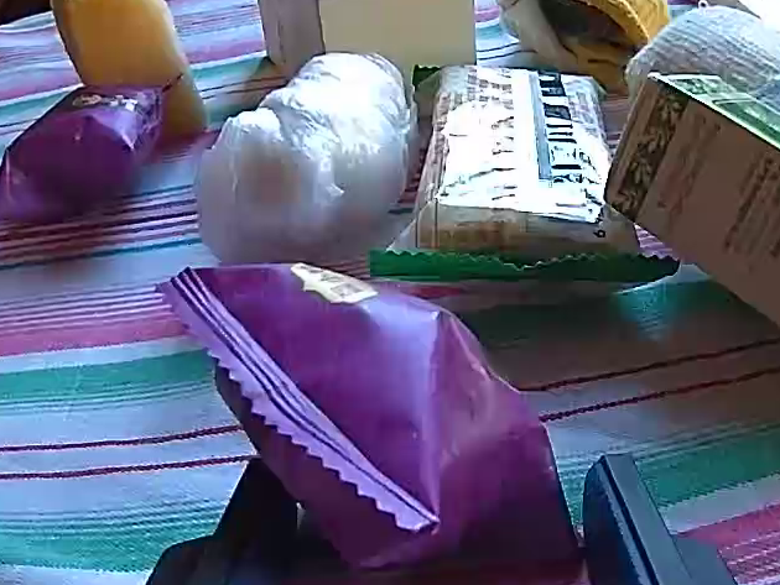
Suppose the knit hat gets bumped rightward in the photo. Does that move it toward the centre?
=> no
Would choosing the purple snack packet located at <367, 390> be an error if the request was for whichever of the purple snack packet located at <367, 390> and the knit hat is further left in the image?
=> no
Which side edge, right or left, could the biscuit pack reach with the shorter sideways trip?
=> right
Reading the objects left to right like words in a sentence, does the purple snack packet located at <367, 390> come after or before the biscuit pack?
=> before
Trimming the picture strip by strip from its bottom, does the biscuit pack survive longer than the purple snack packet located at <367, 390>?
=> yes
